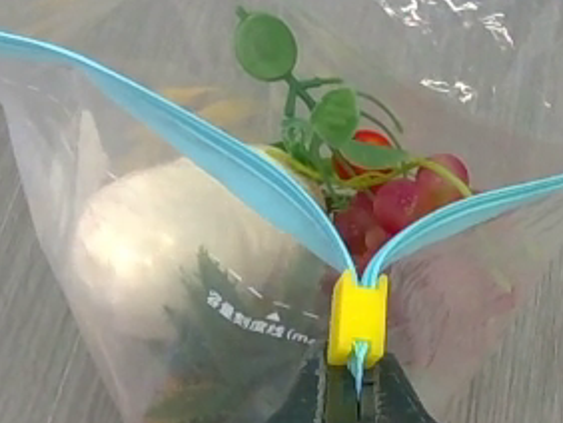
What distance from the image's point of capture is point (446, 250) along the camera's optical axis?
158 millimetres

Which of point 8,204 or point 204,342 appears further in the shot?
point 8,204

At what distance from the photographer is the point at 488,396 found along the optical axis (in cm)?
36.6

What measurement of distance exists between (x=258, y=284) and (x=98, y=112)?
52 millimetres

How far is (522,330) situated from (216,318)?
0.244 meters

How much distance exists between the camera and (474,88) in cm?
25.5

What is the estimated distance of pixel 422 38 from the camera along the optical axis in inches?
10.10

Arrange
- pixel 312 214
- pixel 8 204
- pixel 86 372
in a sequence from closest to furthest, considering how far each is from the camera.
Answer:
pixel 312 214 < pixel 86 372 < pixel 8 204

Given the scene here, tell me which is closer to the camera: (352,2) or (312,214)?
(312,214)

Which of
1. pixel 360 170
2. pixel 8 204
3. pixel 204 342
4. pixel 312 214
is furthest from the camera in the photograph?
pixel 8 204

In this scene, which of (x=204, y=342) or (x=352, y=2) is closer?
(x=204, y=342)

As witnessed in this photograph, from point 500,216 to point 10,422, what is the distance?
0.321 metres

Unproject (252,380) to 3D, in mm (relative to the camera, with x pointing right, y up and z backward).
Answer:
(-6, -37, -172)

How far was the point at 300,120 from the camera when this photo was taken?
278mm

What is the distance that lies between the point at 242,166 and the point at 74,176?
0.065 meters

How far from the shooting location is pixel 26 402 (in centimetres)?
40.7

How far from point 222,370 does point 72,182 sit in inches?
2.38

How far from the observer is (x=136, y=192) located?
189 millimetres

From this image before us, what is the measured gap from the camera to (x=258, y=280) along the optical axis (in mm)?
167

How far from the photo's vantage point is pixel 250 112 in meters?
0.285

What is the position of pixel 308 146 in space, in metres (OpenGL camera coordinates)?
(0.010, 0.023, -0.280)

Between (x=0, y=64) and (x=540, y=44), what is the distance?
15.1 centimetres

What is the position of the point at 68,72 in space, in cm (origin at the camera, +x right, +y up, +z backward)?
(-4.3, 2.8, -17.1)
